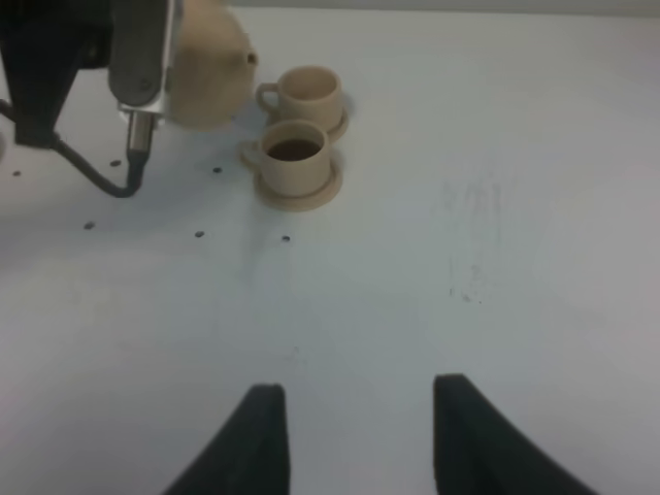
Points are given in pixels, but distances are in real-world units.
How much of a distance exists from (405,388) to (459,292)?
86mm

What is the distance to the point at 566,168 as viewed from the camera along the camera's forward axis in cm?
51.6

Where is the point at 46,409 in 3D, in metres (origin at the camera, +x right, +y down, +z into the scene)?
(-0.175, 0.099, 0.392)

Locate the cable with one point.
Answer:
(113, 186)

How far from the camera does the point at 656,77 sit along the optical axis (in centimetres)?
59.2

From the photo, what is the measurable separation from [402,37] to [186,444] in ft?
1.560

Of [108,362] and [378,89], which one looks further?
[378,89]

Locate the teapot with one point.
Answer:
(210, 71)

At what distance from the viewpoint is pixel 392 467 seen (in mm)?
357

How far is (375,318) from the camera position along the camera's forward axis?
42.6 cm

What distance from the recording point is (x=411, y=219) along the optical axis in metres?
0.486

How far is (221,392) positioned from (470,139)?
0.309 metres

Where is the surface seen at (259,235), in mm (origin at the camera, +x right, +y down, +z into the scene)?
(-53, -12, 482)

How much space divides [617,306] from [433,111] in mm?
244

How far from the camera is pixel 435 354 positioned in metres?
0.405

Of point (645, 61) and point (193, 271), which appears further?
point (645, 61)

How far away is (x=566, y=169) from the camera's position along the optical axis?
515 mm

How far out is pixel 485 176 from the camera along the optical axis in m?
0.514

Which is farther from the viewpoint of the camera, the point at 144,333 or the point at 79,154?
the point at 79,154
